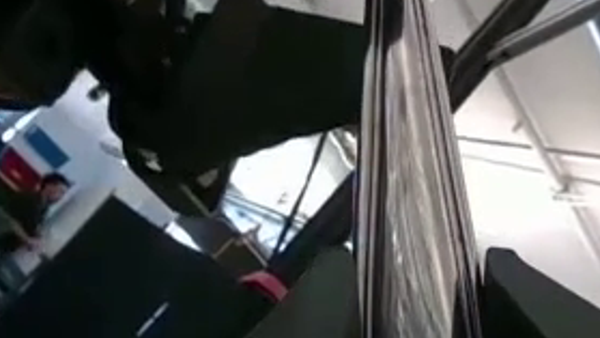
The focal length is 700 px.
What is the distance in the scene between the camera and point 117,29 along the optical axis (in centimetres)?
17.9

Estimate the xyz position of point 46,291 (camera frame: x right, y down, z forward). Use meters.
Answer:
(-1.549, 0.753, 4.402)

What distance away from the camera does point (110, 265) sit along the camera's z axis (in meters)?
4.467

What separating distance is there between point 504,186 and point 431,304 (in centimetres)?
367.3

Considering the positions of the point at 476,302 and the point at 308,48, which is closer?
the point at 476,302

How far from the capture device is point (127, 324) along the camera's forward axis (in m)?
4.135

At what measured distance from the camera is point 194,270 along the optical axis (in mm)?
4315

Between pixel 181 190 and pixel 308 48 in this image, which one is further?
pixel 181 190

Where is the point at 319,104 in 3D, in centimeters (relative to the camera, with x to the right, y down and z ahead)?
(0.5, -1.5, 16.5)

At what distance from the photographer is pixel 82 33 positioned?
17.6 cm

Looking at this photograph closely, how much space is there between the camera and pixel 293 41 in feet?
0.567

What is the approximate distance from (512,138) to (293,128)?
3.362 meters

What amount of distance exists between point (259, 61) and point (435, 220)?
0.282 feet

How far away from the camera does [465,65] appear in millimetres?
736

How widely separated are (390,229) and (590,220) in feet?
11.611

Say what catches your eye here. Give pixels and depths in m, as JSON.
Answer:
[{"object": "slim metal utensil", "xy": [409, 244], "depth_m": 0.100}]

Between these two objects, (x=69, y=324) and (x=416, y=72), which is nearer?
(x=416, y=72)

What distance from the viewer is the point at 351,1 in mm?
3688
